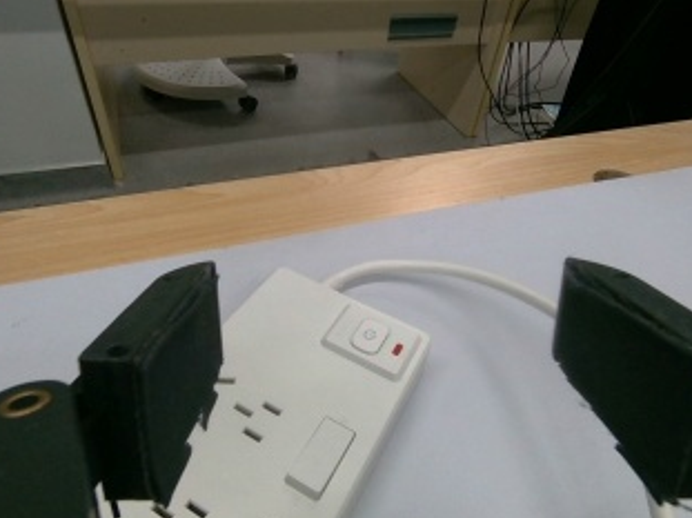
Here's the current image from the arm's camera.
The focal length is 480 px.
[request] The white power strip at (310,396) or the spot at pixel (205,494): which one is nearer the camera? Answer in a sentence.
[reply] Comparing the white power strip at (310,396) with the spot at pixel (205,494), the nearer to the camera is the spot at pixel (205,494).
[request] The spot at pixel (599,501) or the spot at pixel (303,114): which one is nearer the camera? Answer in a sentence.
[reply] Comparing the spot at pixel (599,501) with the spot at pixel (303,114), the nearer to the camera is the spot at pixel (599,501).
[request] The spot at pixel (141,114) or the spot at pixel (12,190): which one is nearer the camera? Answer in a sentence.
[reply] Comparing the spot at pixel (141,114) with the spot at pixel (12,190), the nearer to the camera is the spot at pixel (12,190).
[request] How far into the scene is the spot at pixel (439,43), counting from the camera? Round it. Answer in a sentence.
[reply] In this image, the depth of the spot at pixel (439,43) is roughly 1.4m.
[request] Along the viewing direction, how far away is the spot at pixel (176,178)? Round it. Answer in a sentence.
[reply] The spot at pixel (176,178) appears at a camera distance of 1.4m.
[request] What's the distance between the spot at pixel (439,43) and the white power strip at (310,396)? Round it. Answer in a sentence.
[reply] A string stretched from the spot at pixel (439,43) to the white power strip at (310,396) would measure 1.5m.
